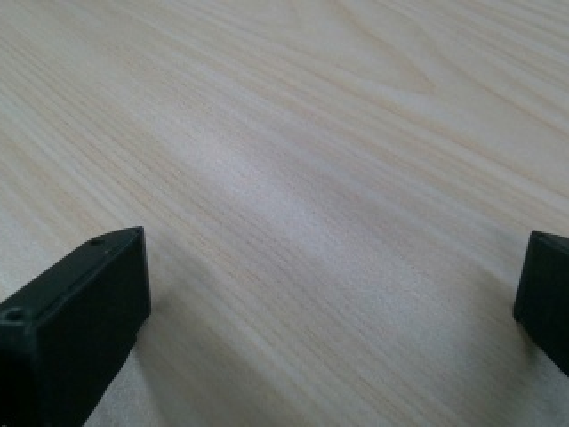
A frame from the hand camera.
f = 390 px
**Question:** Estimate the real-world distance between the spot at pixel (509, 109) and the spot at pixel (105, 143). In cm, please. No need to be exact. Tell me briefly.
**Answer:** About 13 cm apart.

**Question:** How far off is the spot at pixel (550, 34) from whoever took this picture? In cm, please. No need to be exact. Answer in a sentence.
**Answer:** Its depth is about 14 cm.

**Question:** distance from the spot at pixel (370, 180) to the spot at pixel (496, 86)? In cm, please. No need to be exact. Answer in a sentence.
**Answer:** I get 6 cm.

